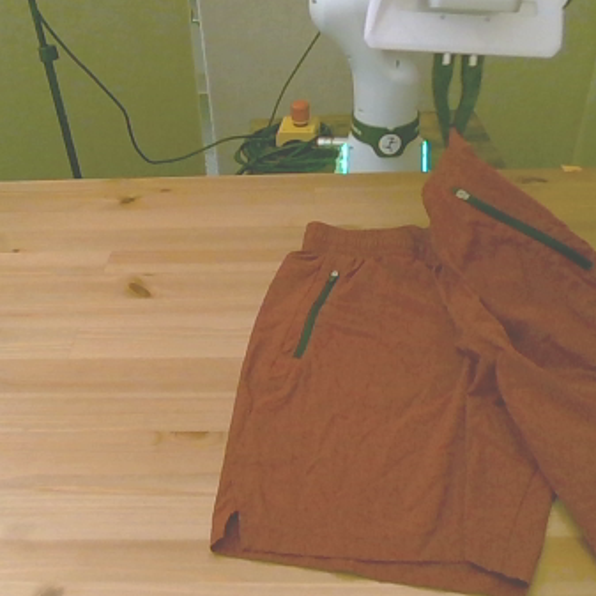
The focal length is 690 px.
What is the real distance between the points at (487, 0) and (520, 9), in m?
0.034
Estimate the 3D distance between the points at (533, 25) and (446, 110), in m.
0.116
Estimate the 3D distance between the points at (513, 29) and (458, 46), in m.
0.055
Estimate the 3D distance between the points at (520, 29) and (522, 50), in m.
0.021
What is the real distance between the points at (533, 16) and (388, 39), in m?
0.143
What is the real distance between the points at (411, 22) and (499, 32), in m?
0.089
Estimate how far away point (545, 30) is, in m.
0.688
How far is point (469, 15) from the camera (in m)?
0.692
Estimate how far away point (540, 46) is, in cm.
69.3
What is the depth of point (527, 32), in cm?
69.0
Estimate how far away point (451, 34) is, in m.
0.698
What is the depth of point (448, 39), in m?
0.700
